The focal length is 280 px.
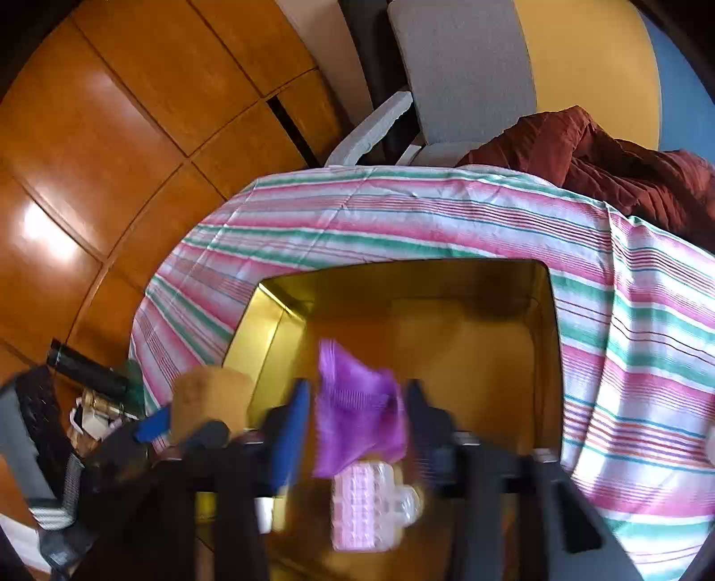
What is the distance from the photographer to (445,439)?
80 mm

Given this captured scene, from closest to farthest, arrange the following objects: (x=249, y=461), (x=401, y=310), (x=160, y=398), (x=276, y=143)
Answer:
1. (x=249, y=461)
2. (x=401, y=310)
3. (x=160, y=398)
4. (x=276, y=143)

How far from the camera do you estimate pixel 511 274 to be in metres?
0.18

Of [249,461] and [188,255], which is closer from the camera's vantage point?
[249,461]

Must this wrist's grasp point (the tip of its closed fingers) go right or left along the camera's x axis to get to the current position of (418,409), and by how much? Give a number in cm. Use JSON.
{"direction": "right", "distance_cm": 2.3}

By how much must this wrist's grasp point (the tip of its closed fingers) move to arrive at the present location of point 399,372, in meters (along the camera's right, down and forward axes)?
(0.035, 0.013, 0.097)

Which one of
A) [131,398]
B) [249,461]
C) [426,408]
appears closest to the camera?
[249,461]

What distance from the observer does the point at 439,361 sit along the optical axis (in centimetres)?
21.6

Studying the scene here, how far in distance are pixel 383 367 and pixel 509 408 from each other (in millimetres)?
112

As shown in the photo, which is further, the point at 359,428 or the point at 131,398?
the point at 131,398

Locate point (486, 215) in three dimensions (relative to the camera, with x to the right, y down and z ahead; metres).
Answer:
(0.144, -0.108, 0.264)

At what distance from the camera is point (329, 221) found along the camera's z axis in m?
0.38

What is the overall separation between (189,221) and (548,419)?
3.093 ft

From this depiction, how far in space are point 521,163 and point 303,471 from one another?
47.8 centimetres

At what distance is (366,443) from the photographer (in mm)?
121

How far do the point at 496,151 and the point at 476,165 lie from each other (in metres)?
0.05

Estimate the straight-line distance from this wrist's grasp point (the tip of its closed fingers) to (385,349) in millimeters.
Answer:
116

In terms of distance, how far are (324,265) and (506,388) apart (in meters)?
0.25

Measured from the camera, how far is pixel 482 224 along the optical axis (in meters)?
0.26

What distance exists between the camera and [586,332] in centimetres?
16.5

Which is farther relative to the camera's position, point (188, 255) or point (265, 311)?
point (188, 255)

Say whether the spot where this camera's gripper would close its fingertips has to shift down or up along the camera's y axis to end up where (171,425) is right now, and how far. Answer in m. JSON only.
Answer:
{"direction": "down", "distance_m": 0.045}

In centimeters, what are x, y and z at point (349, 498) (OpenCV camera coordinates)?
(-0.4, 12.2, 15.2)

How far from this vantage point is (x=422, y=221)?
30.1 cm

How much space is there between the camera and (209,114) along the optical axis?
0.63 m

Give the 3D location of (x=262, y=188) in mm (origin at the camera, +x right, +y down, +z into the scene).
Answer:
(-217, -292, 571)

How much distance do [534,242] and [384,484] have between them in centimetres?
25.3
